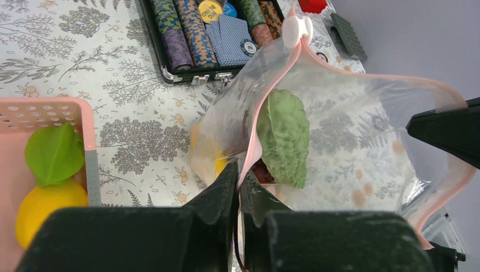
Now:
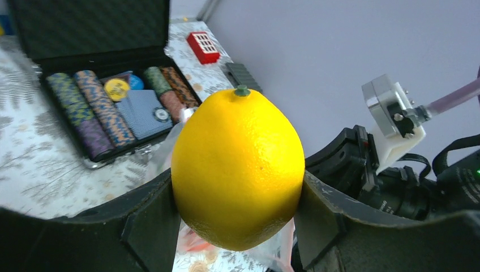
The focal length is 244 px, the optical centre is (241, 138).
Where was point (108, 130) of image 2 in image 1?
[192, 46]
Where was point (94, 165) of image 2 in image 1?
[171, 77]
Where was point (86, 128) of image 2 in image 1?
[171, 37]
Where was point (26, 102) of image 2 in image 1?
[124, 5]
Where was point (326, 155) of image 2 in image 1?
moved
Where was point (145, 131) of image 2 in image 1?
[229, 60]
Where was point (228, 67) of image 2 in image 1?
[334, 20]
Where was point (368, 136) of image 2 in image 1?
moved
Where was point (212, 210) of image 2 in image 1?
moved
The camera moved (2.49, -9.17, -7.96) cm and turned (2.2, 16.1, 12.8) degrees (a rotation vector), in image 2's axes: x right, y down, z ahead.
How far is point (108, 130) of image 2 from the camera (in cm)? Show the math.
Same point in image 1: (192, 46)
Lens distortion: small
Without the rotation = (192, 46) rotated by (-2.2, -16.1, -12.8) degrees = (95, 69)
Parallax in y = 69 − 130 = -61 px
Pixels from centre = 69 − 138 = -69 px
Depth = (focal length × move down − pixels from centre × move ahead) ÷ parallax = (244 × (-9.17) − (-69) × (-7.96)) ÷ (-61) = (-2237.48 − 549.24) ÷ (-61) = -2786.72 ÷ (-61) = 45.7 cm
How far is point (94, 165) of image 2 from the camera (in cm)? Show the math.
Same point in image 1: (171, 77)
Lens distortion: small
Without the rotation = (171, 77) rotated by (-2.2, -16.1, -12.8) degrees = (76, 106)
Parallax in y = 106 − 165 = -59 px
Pixels from centre = 106 − 138 = -32 px
Depth = (focal length × move down − pixels from centre × move ahead) ÷ parallax = (244 × (-9.17) − (-32) × (-7.96)) ÷ (-59) = (-2237.48 − 254.72) ÷ (-59) = -2492.2 ÷ (-59) = 42.2 cm
